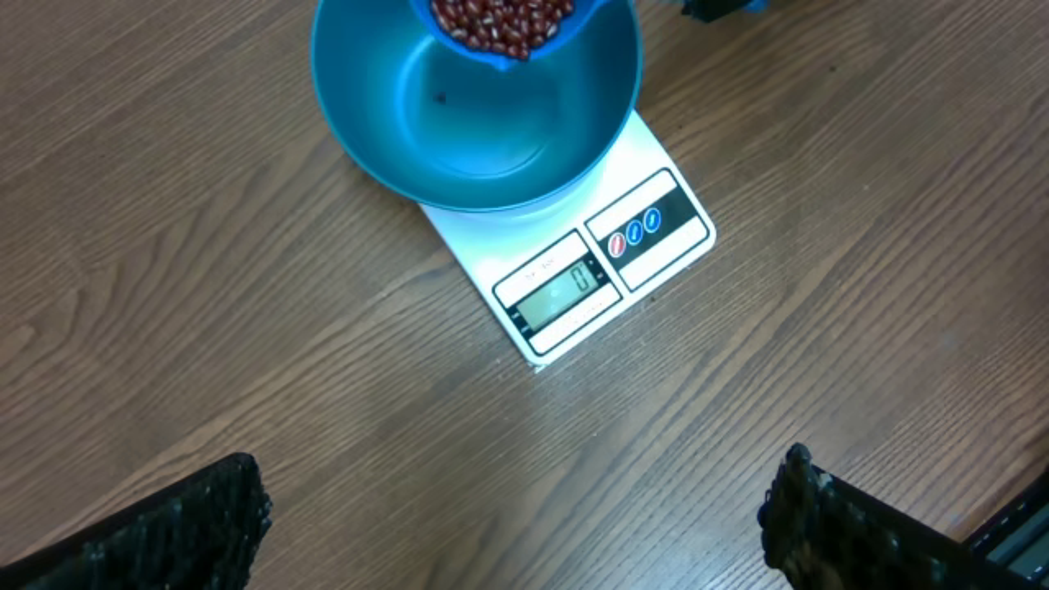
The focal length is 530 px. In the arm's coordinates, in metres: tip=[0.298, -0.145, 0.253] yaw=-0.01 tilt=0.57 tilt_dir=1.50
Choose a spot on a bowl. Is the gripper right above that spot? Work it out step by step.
Bowl: at (476, 136)
Where the gripper would land: (510, 391)
Offset right in the picture ≈ -0.025 m
Offset up in the picture ≈ 0.163 m
Picture right, in the arm's axes = (cos(yaw), sin(yaw)) = (cos(-0.01), sin(-0.01)) = (1.000, -0.010)
Picture up, in the arm's axes = (-sin(yaw), cos(yaw)) = (0.010, 1.000)
Move = offset right · picture right + offset up · picture up = -0.025 · (1.000, -0.010) + 0.163 · (0.010, 1.000) = (-0.023, 0.163) m
New position = tip + move = (0.298, -0.145) + (-0.023, 0.163) = (0.275, 0.018) m
Length of the move = √((-0.023)² + 0.163²) = 0.165 m
Lined up (within 0.02 m)? 0.165 ≥ 0.02, so no
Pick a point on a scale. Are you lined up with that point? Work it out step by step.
Scale: at (566, 259)
Where the gripper would land: (510, 391)
Offset right in the picture ≈ 0.034 m
Offset up in the picture ≈ 0.085 m
Picture right, in the arm's axes = (cos(yaw), sin(yaw)) = (cos(-0.01), sin(-0.01)) = (1.000, -0.010)
Picture up, in the arm's axes = (-sin(yaw), cos(yaw)) = (0.010, 1.000)
Move = offset right · picture right + offset up · picture up = 0.034 · (1.000, -0.010) + 0.085 · (0.010, 1.000) = (0.035, 0.085) m
New position = tip + move = (0.298, -0.145) + (0.035, 0.085) = (0.333, -0.060) m
Length of the move = √(0.035² + 0.085²) = 0.092 m
Lined up (within 0.02 m)? 0.092 ≥ 0.02, so no
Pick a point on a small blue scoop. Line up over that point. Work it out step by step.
Small blue scoop: at (544, 51)
Where the gripper would land: (510, 391)
Offset right in the picture ≈ 0.013 m
Offset up in the picture ≈ 0.170 m
Picture right, in the arm's axes = (cos(yaw), sin(yaw)) = (cos(-0.01), sin(-0.01)) = (1.000, -0.010)
Picture up, in the arm's axes = (-sin(yaw), cos(yaw)) = (0.010, 1.000)
Move = offset right · picture right + offset up · picture up = 0.013 · (1.000, -0.010) + 0.170 · (0.010, 1.000) = (0.015, 0.170) m
New position = tip + move = (0.298, -0.145) + (0.015, 0.170) = (0.313, 0.025) m
Length of the move = √(0.015² + 0.170²) = 0.171 m
Already lined up (within 0.02 m)? 0.171 ≥ 0.02, so no
